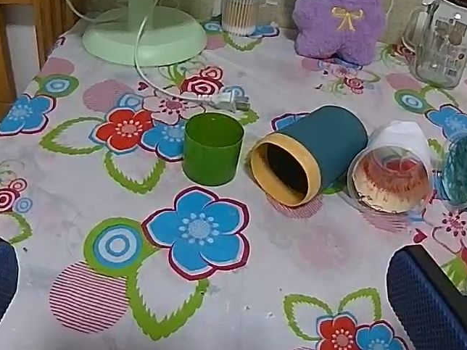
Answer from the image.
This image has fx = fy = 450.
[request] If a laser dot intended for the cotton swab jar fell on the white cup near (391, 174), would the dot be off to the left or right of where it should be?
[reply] Right.
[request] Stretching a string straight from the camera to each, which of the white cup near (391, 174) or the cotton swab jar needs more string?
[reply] The cotton swab jar.
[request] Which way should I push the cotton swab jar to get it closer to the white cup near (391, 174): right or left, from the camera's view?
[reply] Right.
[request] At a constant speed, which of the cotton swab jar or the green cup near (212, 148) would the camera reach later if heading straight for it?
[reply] The cotton swab jar.
